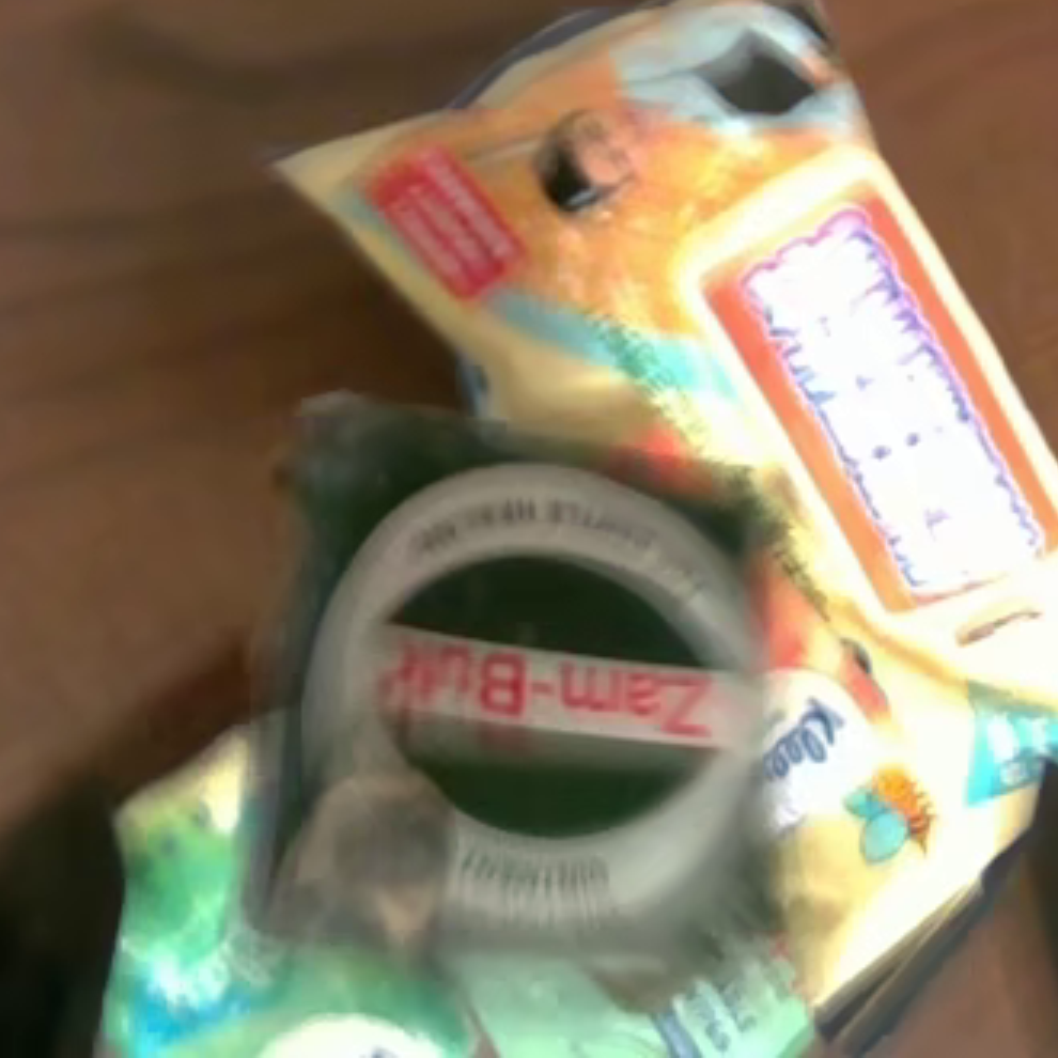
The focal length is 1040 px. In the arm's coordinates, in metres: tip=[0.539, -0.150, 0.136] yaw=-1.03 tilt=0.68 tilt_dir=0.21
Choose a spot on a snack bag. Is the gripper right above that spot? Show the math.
Snack bag: pixel (639, 222)
Where the gripper would land: (387, 763)
Gap right in the image: about 0.041 m
Gap up in the image: about 0.109 m
Image right, in the arm's axes = (cos(yaw), sin(yaw)) = (cos(-1.03), sin(-1.03)) = (0.515, -0.857)
Image up, in the arm's axes = (-sin(yaw), cos(yaw)) = (0.857, 0.515)
Move = gap right * image right + gap up * image up = 0.041 * (0.515, -0.857) + 0.109 * (0.857, 0.515) = (0.115, 0.021) m
Target = tip + move = (0.539, -0.150) + (0.115, 0.021) = (0.654, -0.129) m
Length of the move = sqrt(0.115^2 + 0.021^2) = 0.117 m
Lined up (within 0.02 m)? 0.117 >= 0.02, so no
